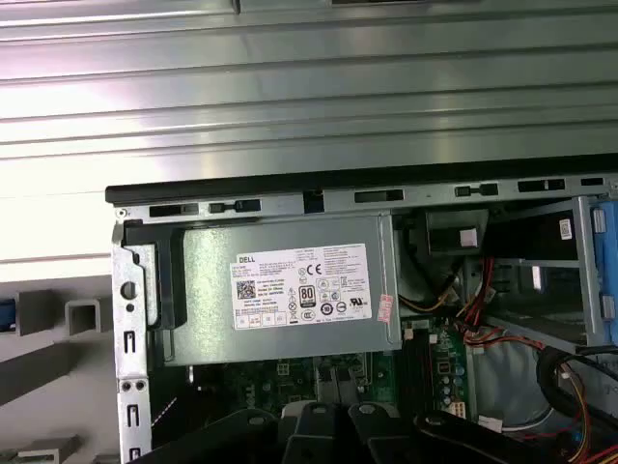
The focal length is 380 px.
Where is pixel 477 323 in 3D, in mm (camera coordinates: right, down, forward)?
(141, 72, 317)

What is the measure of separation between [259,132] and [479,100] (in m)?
0.226

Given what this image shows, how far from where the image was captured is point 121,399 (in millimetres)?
196

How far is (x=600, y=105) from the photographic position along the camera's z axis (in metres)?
0.387

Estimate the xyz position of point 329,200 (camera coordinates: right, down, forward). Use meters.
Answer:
(0.011, -0.020, 0.209)

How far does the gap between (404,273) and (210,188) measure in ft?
0.734

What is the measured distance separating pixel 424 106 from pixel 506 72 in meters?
0.093

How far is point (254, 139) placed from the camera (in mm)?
380

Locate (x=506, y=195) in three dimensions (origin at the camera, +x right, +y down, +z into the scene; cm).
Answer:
(11.0, -2.3, 21.1)

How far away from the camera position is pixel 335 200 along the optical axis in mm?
209

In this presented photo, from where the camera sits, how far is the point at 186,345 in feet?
0.699

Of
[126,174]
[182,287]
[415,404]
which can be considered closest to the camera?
[182,287]

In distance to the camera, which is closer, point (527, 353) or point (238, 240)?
point (238, 240)

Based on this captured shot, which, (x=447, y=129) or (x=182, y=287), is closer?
(x=182, y=287)

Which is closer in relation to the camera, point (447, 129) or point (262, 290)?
point (262, 290)

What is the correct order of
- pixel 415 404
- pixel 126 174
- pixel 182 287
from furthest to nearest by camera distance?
pixel 126 174
pixel 415 404
pixel 182 287

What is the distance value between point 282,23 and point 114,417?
0.420 meters

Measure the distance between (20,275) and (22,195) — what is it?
0.257 feet

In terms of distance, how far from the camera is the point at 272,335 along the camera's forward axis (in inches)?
8.44

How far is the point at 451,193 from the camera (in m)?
0.210

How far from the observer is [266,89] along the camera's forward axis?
0.382 m

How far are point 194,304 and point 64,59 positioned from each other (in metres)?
0.329

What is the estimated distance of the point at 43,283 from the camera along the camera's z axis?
1.204 ft
